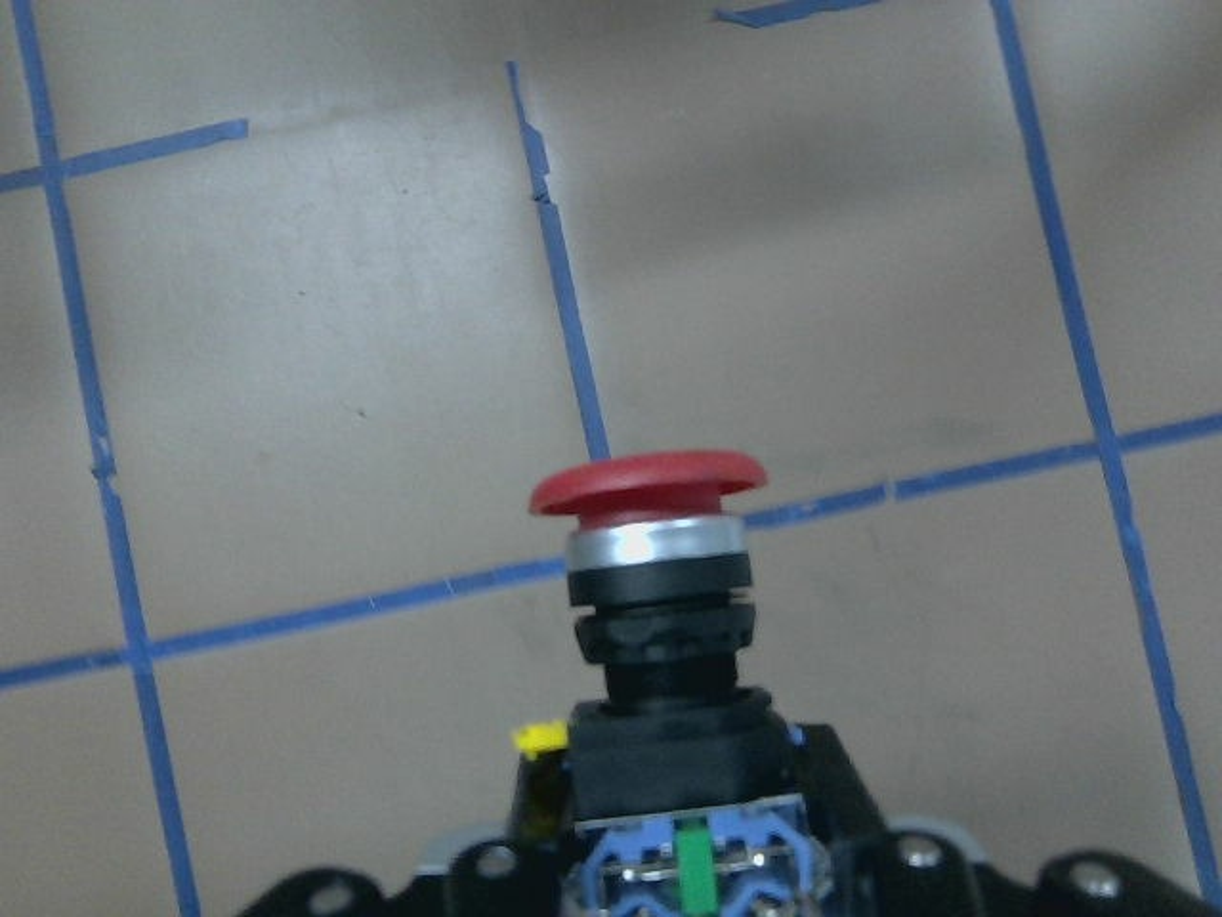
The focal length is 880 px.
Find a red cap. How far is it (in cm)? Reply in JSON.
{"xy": [655, 486], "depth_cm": 13.2}
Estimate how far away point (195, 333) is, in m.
0.43
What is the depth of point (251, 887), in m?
0.42
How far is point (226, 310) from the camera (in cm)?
43.3
